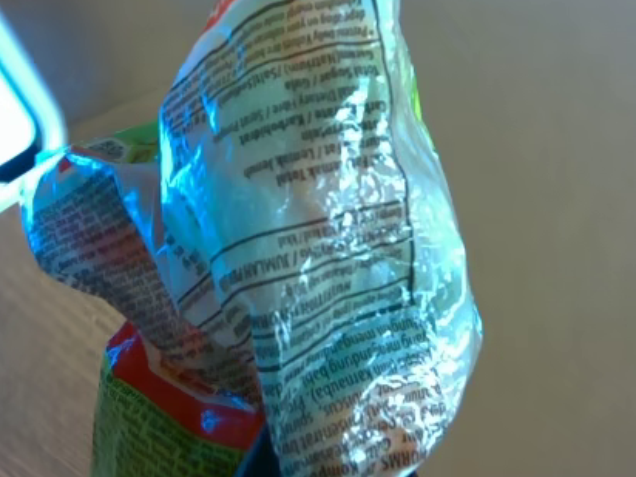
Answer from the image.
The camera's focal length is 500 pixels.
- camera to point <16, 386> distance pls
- Its depth is about 0.244 meters.
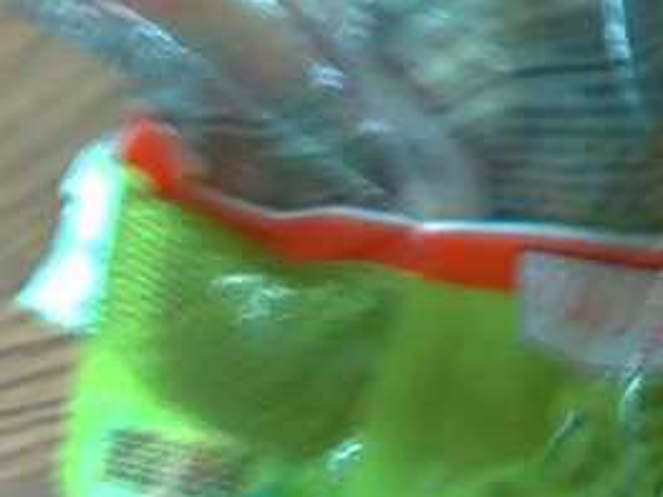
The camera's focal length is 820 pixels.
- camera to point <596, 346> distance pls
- Its depth is about 0.133 meters.
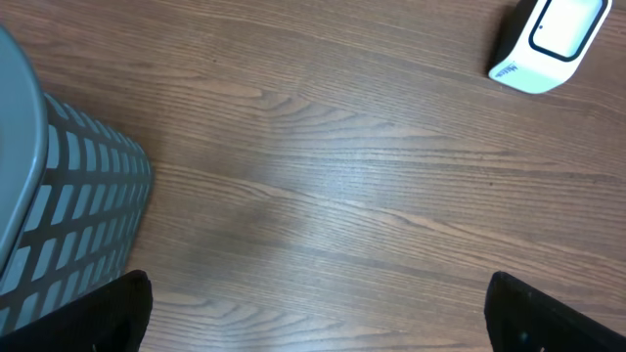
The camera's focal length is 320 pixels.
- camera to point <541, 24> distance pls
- Its depth is about 0.391 meters.
